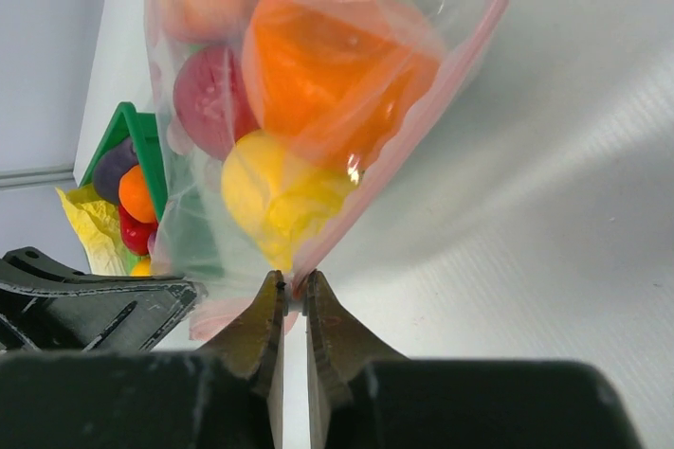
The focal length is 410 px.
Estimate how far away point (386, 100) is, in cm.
15.3
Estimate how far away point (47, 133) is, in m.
0.831
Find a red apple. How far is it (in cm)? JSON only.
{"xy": [136, 231], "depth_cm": 52.0}
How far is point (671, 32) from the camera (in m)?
0.174
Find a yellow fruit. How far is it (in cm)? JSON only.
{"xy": [284, 194], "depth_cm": 16.9}
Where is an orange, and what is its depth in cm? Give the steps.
Position in the image: (134, 194)
Opposite edges: (127, 173), (143, 222)
Apparent size = sqrt((143 - 127)^2 + (222 - 173)^2) = 52 px
Actual size ≈ 6.1 cm
Depth = focal length * actual size / apparent size = 410 * 6.1 / 52 = 48.1 cm
